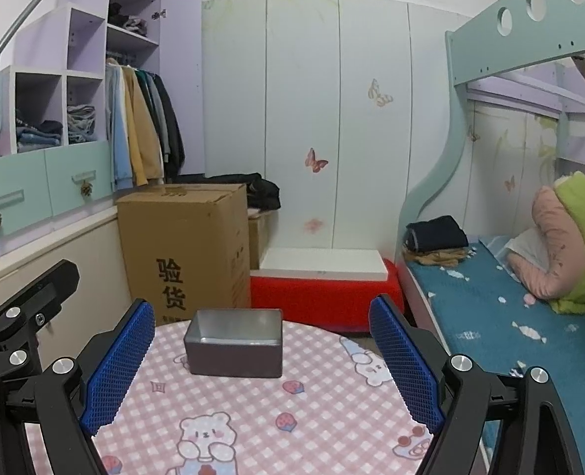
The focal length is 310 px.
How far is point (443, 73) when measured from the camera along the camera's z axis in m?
1.390

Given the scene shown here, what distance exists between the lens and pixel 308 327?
55.7 cm

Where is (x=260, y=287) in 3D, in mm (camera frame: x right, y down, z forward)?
(-154, 246, 1493)

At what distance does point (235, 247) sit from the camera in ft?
3.804

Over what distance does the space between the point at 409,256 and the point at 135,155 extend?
1.406 meters

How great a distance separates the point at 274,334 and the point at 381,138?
1.405m

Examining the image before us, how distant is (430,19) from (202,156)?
5.144 feet

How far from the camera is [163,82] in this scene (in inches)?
56.86

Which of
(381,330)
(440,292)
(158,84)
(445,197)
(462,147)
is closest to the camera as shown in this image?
(381,330)

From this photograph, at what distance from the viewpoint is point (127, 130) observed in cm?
110.7

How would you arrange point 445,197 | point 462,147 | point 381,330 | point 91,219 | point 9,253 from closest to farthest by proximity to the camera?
point 381,330
point 9,253
point 91,219
point 462,147
point 445,197

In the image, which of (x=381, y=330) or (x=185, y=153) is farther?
(x=185, y=153)

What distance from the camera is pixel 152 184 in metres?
1.366

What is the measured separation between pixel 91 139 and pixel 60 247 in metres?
0.541

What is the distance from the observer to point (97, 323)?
3.143 feet

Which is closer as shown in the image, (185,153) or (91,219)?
(91,219)

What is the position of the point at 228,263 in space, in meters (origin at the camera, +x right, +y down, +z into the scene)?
(-0.233, 0.097, 1.096)

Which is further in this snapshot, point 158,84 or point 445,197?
point 445,197

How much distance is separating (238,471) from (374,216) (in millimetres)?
1577

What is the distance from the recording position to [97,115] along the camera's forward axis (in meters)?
1.047

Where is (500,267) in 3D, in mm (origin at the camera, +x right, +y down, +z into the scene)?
(1132, 175, 1380)

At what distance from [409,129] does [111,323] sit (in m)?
1.731

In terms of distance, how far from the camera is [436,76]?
1403 millimetres
